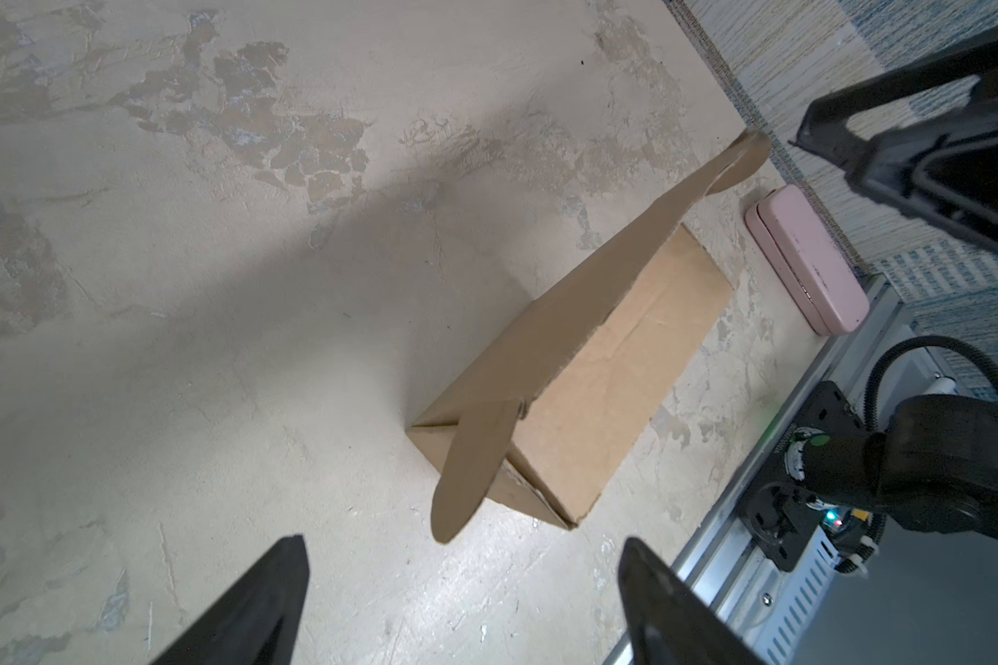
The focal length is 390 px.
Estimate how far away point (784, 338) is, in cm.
42.9
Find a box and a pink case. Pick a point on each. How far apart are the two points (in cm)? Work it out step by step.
Box: pixel (623, 356), depth: about 16.7 cm
Pink case: pixel (781, 221), depth: about 42.4 cm
Gap in the image plane: about 30.7 cm
Depth gap = 42.4 - 16.7 = 25.7 cm
Straight-line distance = sqrt(gap in the image plane^2 + depth gap^2) = sqrt(30.7^2 + 25.7^2) = 40.0 cm
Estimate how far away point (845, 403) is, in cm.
42.3
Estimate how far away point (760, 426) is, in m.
0.389
